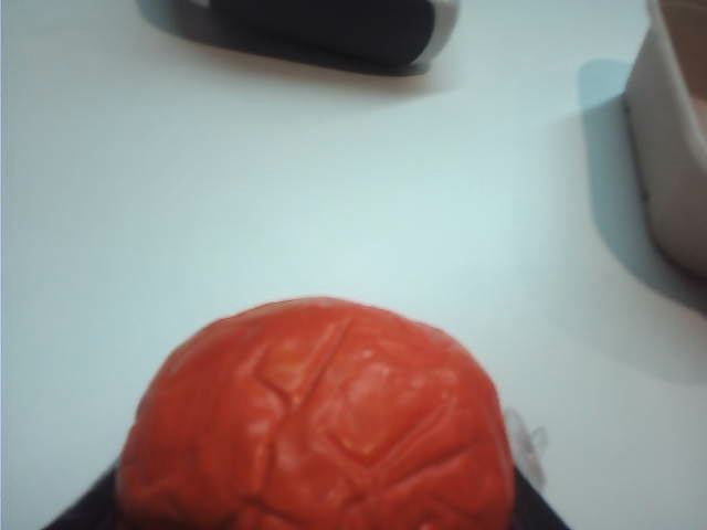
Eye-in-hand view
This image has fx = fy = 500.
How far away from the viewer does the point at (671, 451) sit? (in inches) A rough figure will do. That's 6 in.
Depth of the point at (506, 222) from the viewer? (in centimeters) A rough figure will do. That's 21 cm.
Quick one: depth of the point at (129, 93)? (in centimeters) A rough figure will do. I'd estimate 21 cm.
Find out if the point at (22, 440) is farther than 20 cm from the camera no
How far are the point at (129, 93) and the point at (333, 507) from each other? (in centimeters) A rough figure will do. roughly 20 cm
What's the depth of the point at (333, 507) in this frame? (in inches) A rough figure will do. Depth: 3 in.
